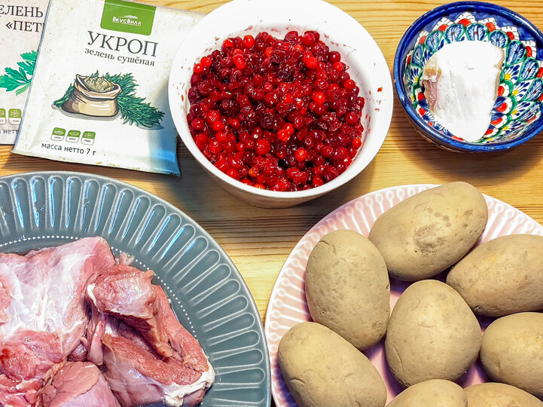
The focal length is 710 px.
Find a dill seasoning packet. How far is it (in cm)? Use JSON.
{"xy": [105, 83], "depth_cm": 46.7}
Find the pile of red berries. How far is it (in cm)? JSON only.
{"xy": [276, 110], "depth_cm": 42.3}
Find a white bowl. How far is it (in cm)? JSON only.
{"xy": [279, 24], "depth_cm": 43.9}
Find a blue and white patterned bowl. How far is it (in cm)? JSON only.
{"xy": [516, 74], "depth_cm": 46.2}
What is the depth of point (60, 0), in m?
0.468
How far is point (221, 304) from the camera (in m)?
0.416
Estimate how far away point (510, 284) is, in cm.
40.2
